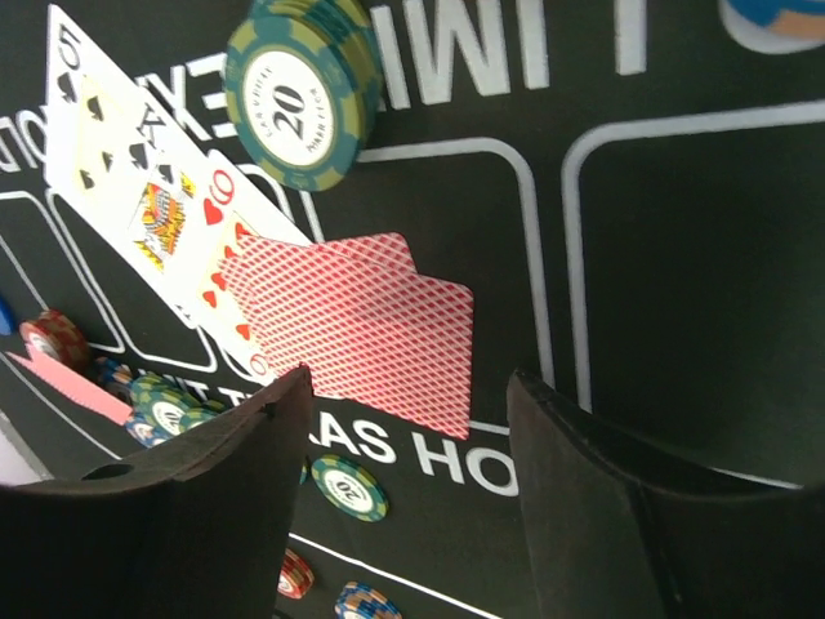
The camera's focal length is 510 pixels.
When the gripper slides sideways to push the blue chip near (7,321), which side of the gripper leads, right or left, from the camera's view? left
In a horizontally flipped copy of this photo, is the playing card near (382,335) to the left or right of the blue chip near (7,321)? left
